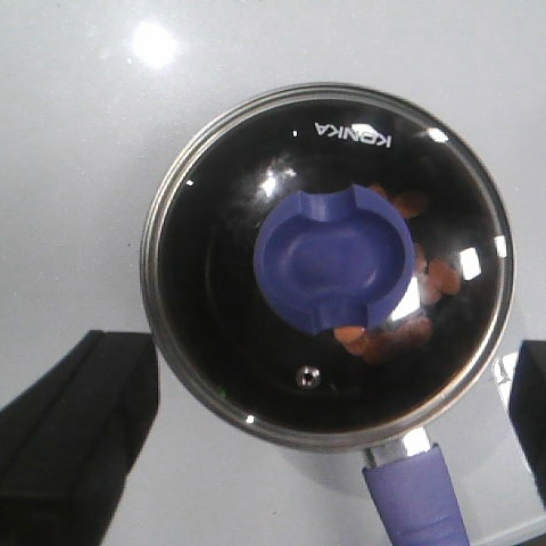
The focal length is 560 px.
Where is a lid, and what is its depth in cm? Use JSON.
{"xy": [325, 262], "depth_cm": 21.3}
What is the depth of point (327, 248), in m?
0.21
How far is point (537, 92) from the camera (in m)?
0.36
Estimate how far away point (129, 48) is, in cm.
35.6
